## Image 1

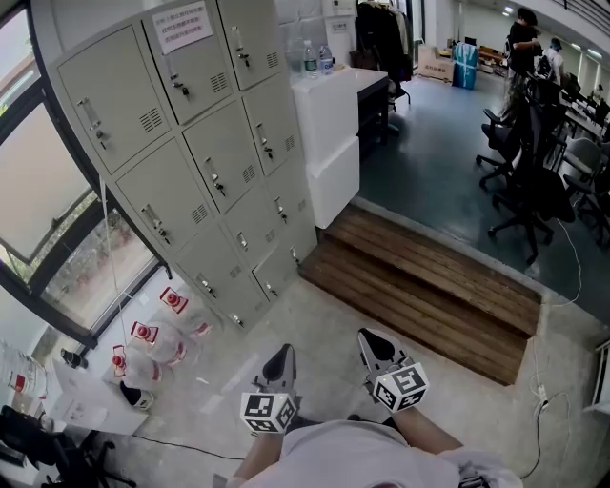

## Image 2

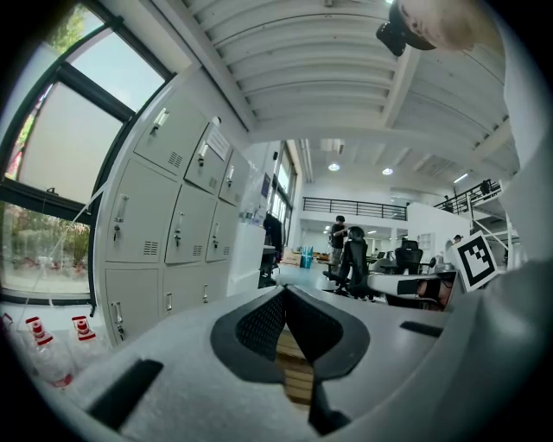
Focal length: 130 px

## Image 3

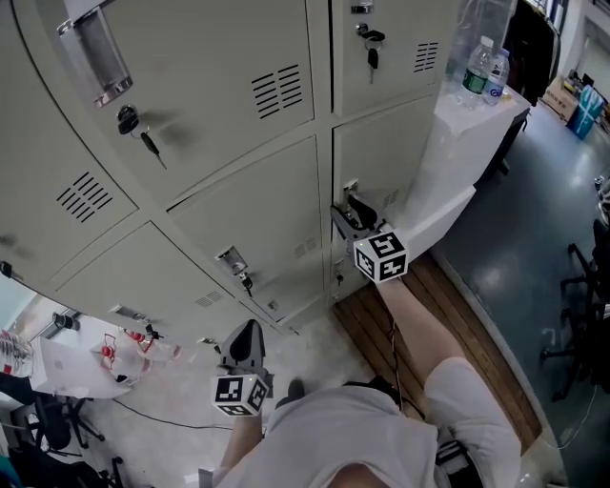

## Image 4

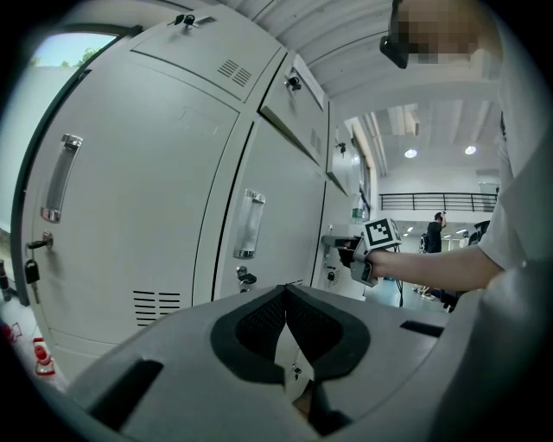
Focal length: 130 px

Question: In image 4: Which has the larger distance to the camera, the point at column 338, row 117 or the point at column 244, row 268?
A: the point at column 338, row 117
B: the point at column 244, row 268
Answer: A

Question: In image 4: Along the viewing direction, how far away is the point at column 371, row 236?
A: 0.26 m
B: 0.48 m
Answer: A

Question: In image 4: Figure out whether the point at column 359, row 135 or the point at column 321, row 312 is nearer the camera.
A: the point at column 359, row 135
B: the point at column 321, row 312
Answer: B

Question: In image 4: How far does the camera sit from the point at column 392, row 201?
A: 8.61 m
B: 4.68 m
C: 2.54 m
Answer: B

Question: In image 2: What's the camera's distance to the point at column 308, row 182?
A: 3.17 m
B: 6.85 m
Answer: B

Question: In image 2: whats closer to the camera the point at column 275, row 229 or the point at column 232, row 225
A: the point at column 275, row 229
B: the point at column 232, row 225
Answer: B

